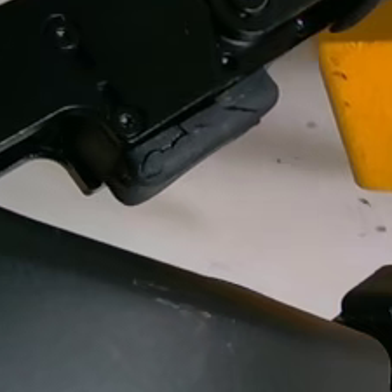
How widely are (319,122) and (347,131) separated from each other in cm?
7.3

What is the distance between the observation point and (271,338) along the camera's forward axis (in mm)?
77

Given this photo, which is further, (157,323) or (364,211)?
(364,211)

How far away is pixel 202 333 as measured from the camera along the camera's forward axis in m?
0.071

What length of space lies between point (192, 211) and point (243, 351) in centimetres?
20.3

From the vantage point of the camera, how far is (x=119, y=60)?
8.6 cm

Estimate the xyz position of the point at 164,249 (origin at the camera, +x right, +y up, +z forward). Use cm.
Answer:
(-1.2, -2.3, 30.6)

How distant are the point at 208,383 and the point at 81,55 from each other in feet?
0.134

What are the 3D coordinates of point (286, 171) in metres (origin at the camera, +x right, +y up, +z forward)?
(0.032, 0.009, 0.238)

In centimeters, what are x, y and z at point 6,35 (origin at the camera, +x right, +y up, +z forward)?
(-2.1, 1.8, 8.1)

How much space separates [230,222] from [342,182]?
0.057 m

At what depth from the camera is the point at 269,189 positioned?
250 millimetres

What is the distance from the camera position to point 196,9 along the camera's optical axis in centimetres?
9.0

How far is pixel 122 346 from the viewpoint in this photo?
0.066 meters

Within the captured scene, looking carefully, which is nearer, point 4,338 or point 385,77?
point 4,338

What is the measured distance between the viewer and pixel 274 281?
0.299 metres

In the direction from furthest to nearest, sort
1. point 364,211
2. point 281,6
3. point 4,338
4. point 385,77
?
point 364,211
point 385,77
point 281,6
point 4,338

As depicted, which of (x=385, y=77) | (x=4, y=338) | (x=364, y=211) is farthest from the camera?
(x=364, y=211)

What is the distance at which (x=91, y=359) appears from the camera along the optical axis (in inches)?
2.54

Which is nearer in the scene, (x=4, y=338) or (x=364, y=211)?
(x=4, y=338)

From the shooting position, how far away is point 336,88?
0.442ft
